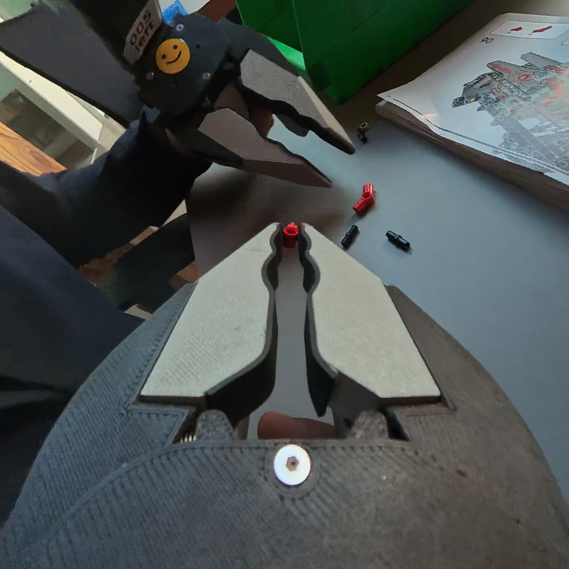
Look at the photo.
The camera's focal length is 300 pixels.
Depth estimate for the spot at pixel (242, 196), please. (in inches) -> 11.9 inches.
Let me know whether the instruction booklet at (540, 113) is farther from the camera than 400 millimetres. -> No
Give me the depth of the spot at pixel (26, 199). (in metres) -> Roughly 0.323 metres.
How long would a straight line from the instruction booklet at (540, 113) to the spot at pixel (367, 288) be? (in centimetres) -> Roughly 16.9 centimetres.
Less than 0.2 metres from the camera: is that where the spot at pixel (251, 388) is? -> Yes
